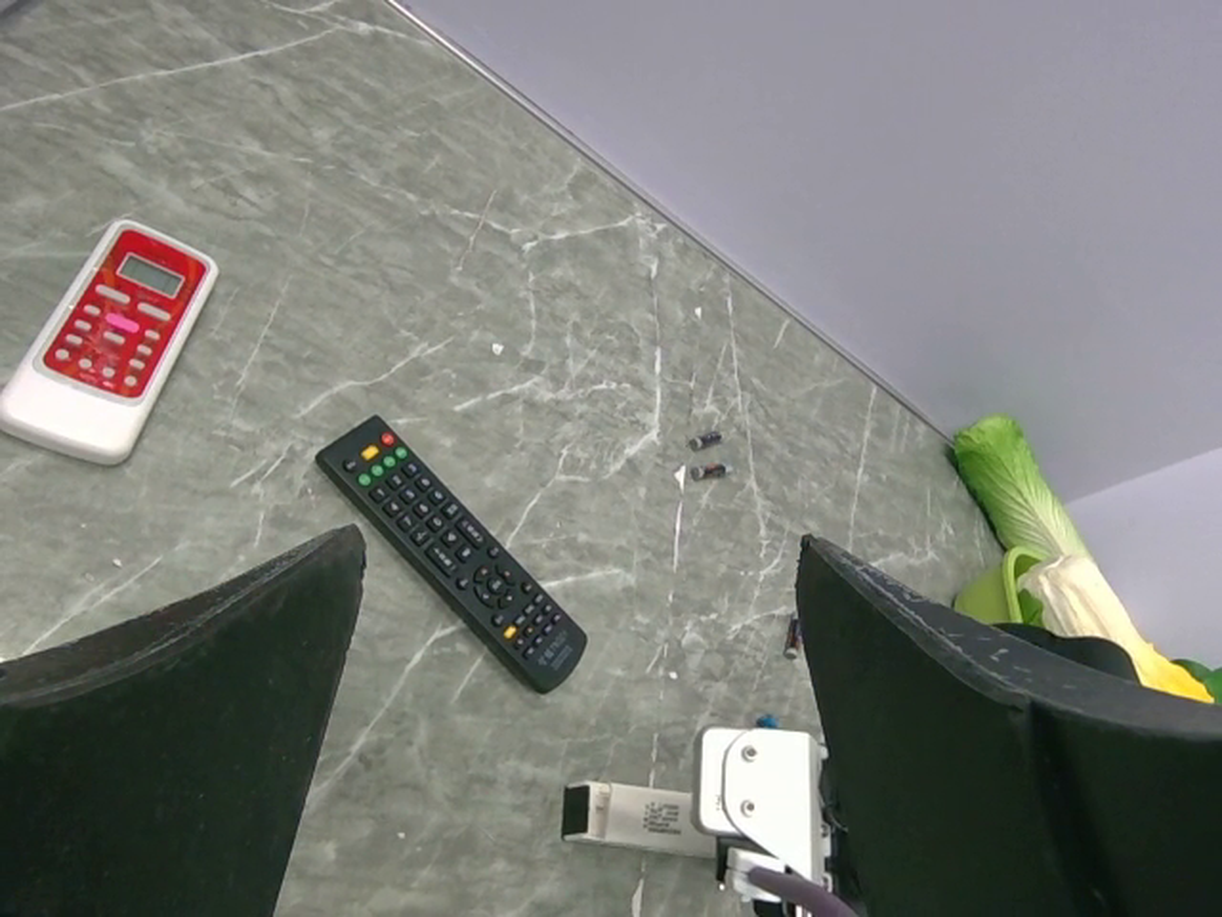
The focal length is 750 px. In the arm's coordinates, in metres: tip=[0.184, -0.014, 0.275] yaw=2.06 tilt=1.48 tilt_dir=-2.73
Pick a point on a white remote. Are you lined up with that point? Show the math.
White remote: at (83, 390)
Spot straight below the gripper: (220, 756)
Offset right in the image ≈ -0.105 m
Offset up in the image ≈ 0.145 m
Image right, in the arm's axes = (cos(yaw), sin(yaw)) = (cos(2.06), sin(2.06)) = (-0.470, 0.883)
Image up, in the arm's axes = (-sin(yaw), cos(yaw)) = (-0.883, -0.470)
Move = offset right × image right + offset up × image up = -0.105 × (-0.470, 0.883) + 0.145 × (-0.883, -0.470) = (-0.079, -0.161) m
Target = tip + move = (0.184, -0.014) + (-0.079, -0.161) = (0.105, -0.175) m
Distance to move = √((-0.079)² + (-0.161)²) = 0.179 m
Lined up (within 0.02 m)? 0.179 ≥ 0.02, so no
